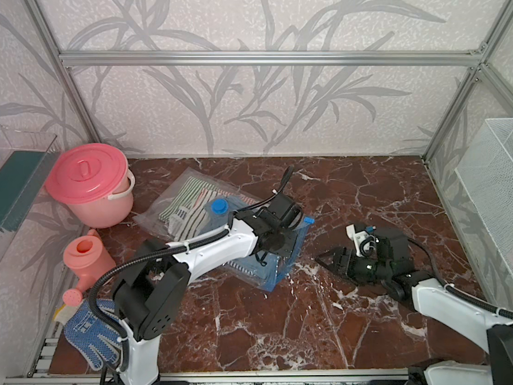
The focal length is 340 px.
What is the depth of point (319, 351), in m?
0.821
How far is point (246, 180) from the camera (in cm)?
116.6
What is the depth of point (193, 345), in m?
0.827
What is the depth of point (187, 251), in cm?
52.9
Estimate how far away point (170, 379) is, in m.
0.791
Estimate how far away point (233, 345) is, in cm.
82.6
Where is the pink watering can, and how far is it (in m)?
(88, 255), 0.856 m
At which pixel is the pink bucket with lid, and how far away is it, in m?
(95, 181), 0.914 m
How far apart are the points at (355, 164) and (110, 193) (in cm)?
81.5
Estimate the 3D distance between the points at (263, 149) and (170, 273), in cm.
82.8
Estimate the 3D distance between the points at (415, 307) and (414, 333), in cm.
27.2
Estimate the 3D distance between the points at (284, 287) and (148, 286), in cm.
48.4
